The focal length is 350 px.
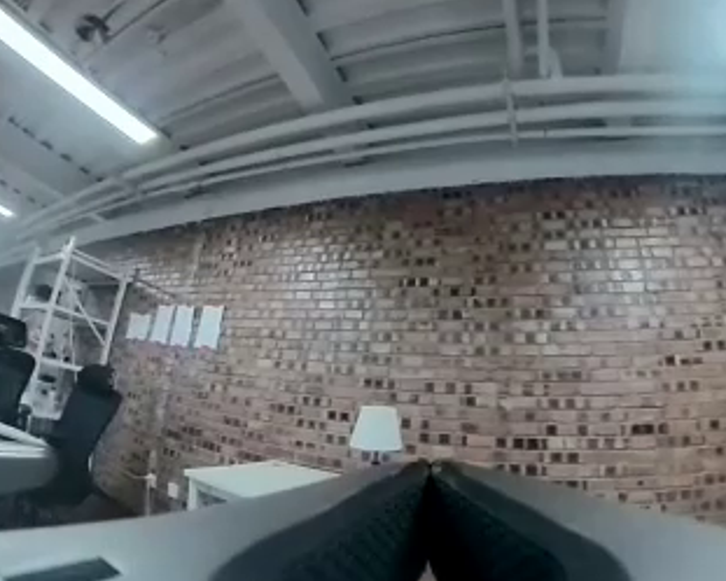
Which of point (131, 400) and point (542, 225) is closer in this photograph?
point (542, 225)

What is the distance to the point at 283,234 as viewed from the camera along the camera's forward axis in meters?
2.27

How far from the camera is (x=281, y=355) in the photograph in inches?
77.75

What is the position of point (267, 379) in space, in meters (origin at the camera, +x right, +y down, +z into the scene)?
(-0.542, 0.494, 1.964)

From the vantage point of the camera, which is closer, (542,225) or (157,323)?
(542,225)

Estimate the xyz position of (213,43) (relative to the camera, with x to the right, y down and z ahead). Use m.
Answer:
(-0.904, -1.391, 1.747)

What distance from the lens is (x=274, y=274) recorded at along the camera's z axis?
7.201ft

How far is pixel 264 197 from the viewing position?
2453 millimetres

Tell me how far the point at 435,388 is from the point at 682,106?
179.5 centimetres

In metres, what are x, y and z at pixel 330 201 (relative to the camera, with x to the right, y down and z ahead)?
(-0.214, -0.557, 2.205)

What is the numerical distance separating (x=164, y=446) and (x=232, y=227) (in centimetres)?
155.7

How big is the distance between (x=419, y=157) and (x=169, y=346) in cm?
210.8

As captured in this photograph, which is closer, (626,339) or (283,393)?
(626,339)

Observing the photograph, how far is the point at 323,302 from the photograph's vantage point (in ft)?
6.47

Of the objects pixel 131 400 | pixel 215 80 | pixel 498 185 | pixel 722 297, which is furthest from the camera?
pixel 131 400

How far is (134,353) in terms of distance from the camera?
255.8cm

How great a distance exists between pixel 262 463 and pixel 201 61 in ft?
7.48

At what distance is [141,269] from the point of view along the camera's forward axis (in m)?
2.87

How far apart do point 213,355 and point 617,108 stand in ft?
8.59

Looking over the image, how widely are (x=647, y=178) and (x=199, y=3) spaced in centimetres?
253.9

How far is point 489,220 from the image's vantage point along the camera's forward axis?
171.7cm

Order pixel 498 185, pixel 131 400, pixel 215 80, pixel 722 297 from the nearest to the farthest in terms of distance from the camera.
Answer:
pixel 722 297 → pixel 498 185 → pixel 215 80 → pixel 131 400

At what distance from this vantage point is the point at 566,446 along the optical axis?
124.2 centimetres
